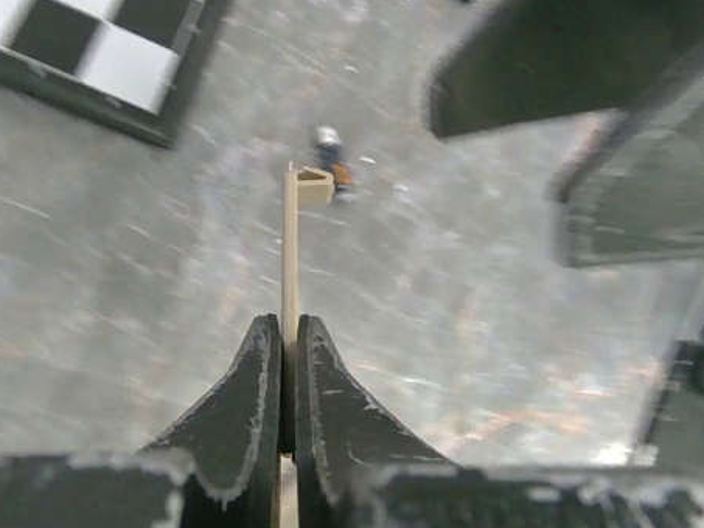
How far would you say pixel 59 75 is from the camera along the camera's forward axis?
0.291 m

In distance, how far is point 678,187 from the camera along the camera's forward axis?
8.5 cm

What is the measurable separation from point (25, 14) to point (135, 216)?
104mm

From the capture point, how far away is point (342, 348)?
332 millimetres

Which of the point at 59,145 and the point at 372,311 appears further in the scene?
the point at 372,311

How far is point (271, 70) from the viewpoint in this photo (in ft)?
1.192

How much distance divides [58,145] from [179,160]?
0.187 ft

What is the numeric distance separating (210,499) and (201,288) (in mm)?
278

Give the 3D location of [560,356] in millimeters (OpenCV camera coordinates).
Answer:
(115, 51, 386)

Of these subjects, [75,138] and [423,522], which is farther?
[75,138]

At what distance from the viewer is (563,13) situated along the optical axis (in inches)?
5.58

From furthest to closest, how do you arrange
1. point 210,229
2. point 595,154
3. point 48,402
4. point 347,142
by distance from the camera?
point 347,142, point 210,229, point 48,402, point 595,154

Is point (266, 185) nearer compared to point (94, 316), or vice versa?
point (94, 316)

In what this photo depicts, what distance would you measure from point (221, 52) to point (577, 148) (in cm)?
23.4

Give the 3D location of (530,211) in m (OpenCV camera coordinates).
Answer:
(0.105, -0.031, 0.409)

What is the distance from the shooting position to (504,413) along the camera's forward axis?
359mm

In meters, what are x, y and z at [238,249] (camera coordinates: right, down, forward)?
(-0.056, -0.007, 0.324)

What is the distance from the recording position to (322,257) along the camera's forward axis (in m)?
0.342

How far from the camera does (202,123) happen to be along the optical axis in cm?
33.6

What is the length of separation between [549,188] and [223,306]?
0.221m

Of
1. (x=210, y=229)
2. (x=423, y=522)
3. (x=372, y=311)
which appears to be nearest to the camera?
(x=423, y=522)

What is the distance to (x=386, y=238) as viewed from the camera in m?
0.361

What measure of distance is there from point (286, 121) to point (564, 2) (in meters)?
0.232
